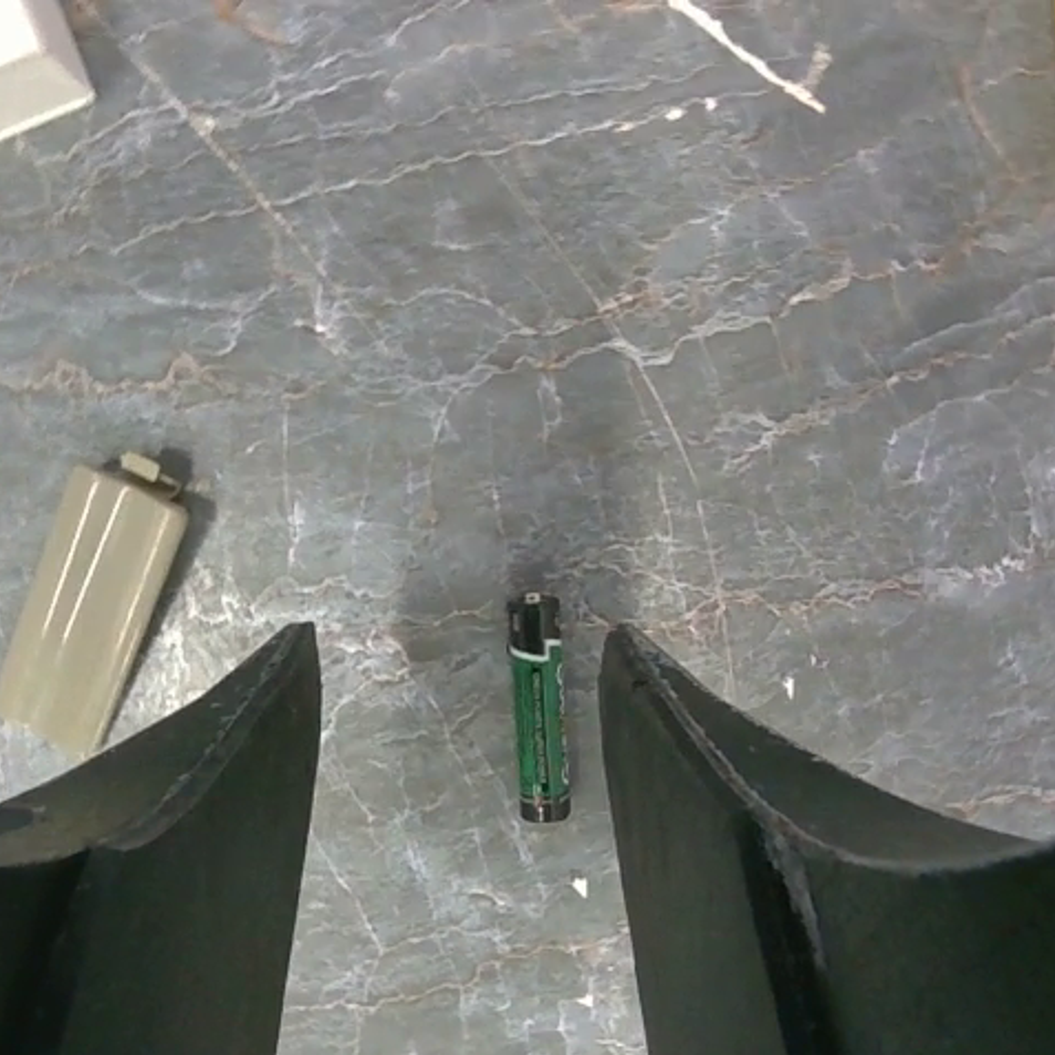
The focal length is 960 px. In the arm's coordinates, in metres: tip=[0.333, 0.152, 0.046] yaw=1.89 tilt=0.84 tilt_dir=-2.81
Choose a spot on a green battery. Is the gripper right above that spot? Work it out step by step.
Green battery: pixel (536, 607)
Where the gripper would land: (466, 611)
Gap right in the picture ≈ 0.013 m
Gap up in the picture ≈ 0.002 m
Picture right, in the arm's axes = (cos(yaw), sin(yaw)) = (cos(1.89), sin(1.89)) = (-0.314, 0.949)
Picture up, in the arm's axes = (-sin(yaw), cos(yaw)) = (-0.949, -0.314)
Move = gap right · picture right + gap up · picture up = 0.013 · (-0.314, 0.949) + 0.002 · (-0.949, -0.314) = (-0.006, 0.012) m
Target = tip + move = (0.333, 0.152) + (-0.006, 0.012) = (0.327, 0.164) m
Distance to move = √((-0.006)² + 0.012²) = 0.013 m
Lined up (within 0.02 m)? 0.013 < 0.02, so yes
